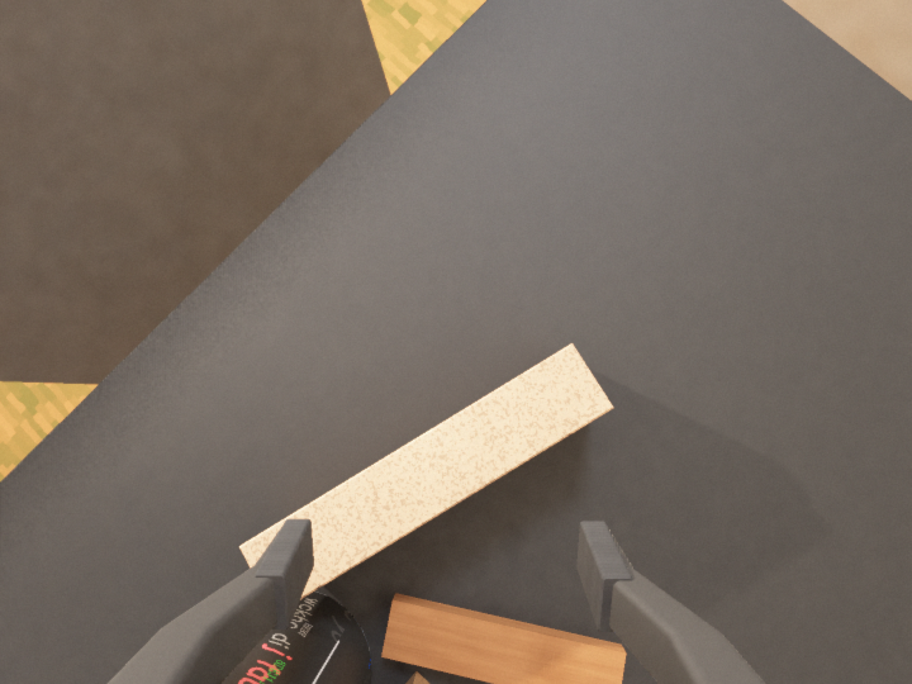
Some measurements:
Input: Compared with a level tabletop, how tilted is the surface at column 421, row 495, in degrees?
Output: About 0°.
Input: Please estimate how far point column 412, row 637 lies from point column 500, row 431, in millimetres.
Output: About 113 mm.
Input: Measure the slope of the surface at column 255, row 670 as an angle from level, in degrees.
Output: About 90°.
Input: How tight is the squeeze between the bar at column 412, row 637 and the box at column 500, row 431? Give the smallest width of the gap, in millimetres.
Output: About 28 mm.
